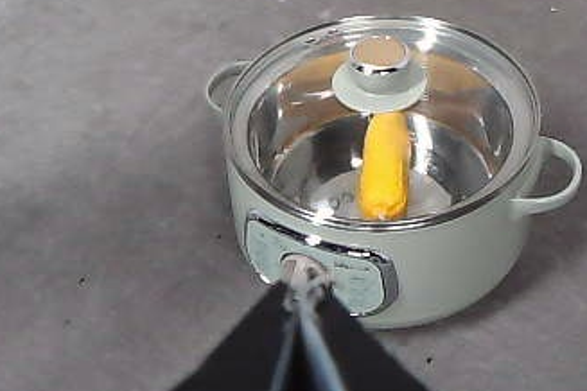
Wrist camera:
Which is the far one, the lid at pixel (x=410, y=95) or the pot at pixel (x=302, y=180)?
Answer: The more distant is the pot.
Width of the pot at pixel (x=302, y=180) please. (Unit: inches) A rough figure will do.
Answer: About 10 in.
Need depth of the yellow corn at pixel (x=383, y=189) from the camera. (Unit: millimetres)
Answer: Its depth is about 617 mm.
